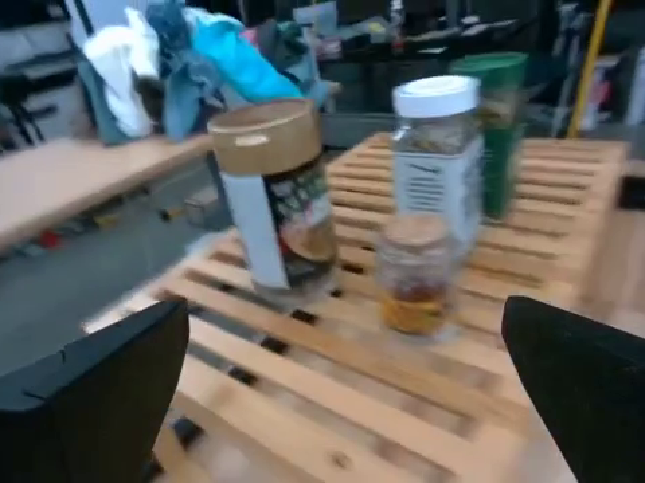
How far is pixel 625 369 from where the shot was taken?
0.072 m

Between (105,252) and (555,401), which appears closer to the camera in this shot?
(555,401)

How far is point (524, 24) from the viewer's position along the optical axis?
6.483 ft

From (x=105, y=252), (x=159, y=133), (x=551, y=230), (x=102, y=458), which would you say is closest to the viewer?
(x=102, y=458)

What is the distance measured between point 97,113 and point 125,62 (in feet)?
0.617

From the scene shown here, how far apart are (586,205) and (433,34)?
183.0 cm

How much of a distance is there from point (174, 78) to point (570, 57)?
2613 millimetres

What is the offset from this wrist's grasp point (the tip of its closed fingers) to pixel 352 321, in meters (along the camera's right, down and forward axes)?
(0.013, 0.026, 0.140)

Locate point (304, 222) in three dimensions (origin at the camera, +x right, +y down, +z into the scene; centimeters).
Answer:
(-1.1, -1.1, 24.1)

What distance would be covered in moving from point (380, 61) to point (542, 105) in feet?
4.705

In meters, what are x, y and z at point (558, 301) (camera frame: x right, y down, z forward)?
(0.128, 0.033, 0.243)

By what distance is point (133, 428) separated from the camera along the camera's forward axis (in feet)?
0.247

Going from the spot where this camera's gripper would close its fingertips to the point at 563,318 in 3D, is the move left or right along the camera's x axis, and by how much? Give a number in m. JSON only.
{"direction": "right", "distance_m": 0.046}

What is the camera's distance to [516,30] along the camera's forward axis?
6.316 feet

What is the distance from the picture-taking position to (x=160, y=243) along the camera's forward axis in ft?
7.936

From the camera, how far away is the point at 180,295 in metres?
0.295

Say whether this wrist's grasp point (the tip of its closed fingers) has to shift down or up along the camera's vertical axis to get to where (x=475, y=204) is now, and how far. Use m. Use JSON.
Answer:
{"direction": "up", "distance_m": 0.043}

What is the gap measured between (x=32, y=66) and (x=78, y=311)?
1707mm

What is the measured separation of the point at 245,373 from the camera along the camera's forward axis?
0.771 feet

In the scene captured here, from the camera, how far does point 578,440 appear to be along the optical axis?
0.081 m

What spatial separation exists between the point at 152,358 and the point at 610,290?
559 mm

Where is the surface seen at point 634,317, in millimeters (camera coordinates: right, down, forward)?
(325, 80, 469)

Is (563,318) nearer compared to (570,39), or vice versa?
(563,318)

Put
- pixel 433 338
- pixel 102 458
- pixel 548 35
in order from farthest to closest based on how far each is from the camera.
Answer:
pixel 548 35, pixel 433 338, pixel 102 458

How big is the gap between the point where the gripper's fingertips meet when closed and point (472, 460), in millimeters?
104

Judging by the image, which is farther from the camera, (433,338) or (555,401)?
(433,338)

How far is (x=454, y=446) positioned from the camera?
176mm
